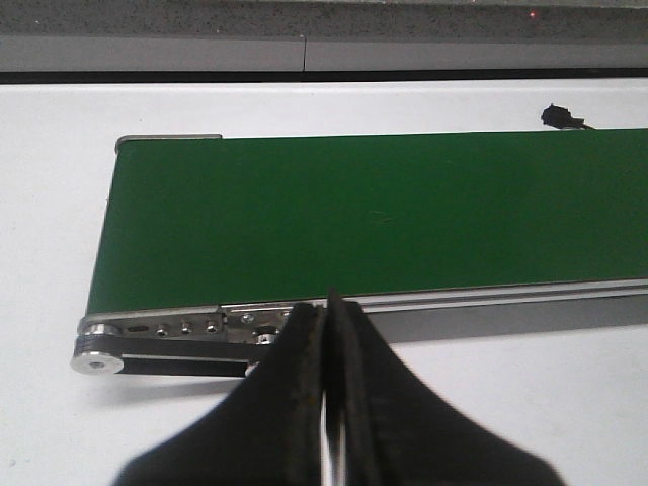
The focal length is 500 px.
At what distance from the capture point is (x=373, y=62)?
0.559 meters

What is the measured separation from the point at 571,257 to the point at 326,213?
6.70 inches

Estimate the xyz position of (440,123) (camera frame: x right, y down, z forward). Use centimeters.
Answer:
(12.4, -10.4, 53.3)

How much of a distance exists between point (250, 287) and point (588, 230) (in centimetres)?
24.3

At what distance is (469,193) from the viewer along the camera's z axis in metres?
0.373

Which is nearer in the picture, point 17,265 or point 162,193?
point 162,193

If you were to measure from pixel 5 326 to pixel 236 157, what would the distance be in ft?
0.656

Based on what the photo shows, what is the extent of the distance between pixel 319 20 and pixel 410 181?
22.4 cm

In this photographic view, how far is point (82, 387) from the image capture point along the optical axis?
12.92 inches

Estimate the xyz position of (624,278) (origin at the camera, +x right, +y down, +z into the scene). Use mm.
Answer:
(200, 39, 334)

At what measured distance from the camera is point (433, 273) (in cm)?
32.4

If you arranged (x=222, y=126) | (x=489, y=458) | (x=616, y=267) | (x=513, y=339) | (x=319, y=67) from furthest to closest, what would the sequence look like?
(x=319, y=67) > (x=222, y=126) > (x=513, y=339) > (x=616, y=267) > (x=489, y=458)

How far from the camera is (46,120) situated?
484 millimetres

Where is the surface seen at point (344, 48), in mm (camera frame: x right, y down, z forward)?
(21, -186, 538)

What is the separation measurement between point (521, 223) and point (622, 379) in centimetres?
13.4

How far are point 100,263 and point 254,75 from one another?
314mm

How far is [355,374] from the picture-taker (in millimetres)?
85

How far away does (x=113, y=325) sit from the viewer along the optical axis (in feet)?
0.938

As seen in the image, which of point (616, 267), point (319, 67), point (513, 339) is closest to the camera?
point (616, 267)

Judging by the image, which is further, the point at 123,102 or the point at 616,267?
the point at 123,102

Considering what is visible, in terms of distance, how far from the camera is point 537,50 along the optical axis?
1.878 feet

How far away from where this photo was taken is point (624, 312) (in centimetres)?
39.2

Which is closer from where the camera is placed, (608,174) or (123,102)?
(608,174)
